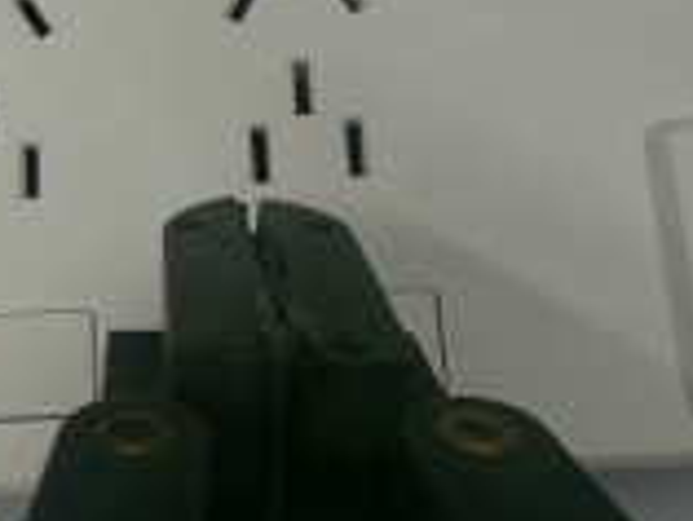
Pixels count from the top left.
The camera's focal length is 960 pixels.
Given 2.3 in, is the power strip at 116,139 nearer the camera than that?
no

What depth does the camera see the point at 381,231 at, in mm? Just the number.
129

